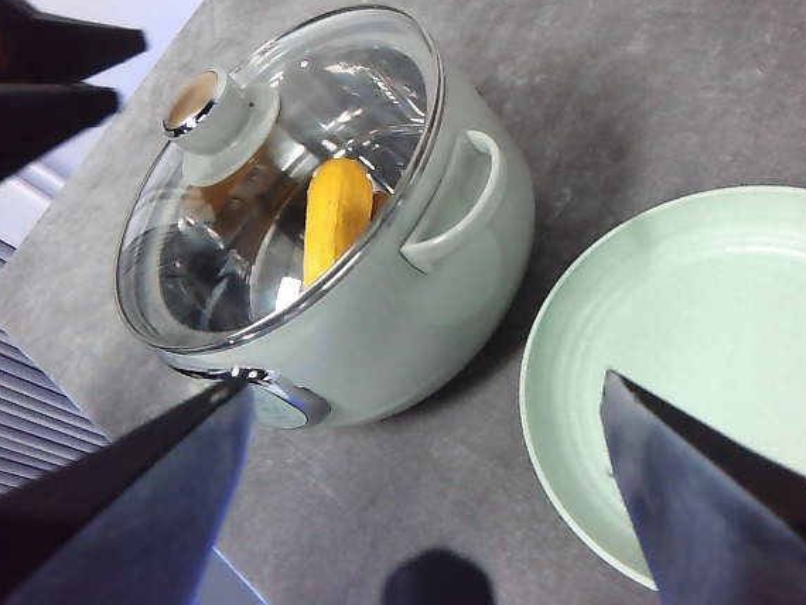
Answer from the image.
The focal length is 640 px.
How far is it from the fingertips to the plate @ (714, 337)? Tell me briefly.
Close to 237 mm.
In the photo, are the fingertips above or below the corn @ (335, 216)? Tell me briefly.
The fingertips appear below the corn @ (335, 216) in the photo.
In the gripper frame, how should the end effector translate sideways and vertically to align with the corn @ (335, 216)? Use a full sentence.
It's 57 mm to the left and 45 mm down in the gripper's frame.
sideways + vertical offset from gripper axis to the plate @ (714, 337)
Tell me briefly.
Go 144 mm to the right and 78 mm down.
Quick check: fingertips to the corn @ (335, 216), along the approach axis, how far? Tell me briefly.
Approximately 268 mm.
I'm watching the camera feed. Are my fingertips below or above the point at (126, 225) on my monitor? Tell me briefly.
The fingertips appear below the point at (126, 225) in the camera image.
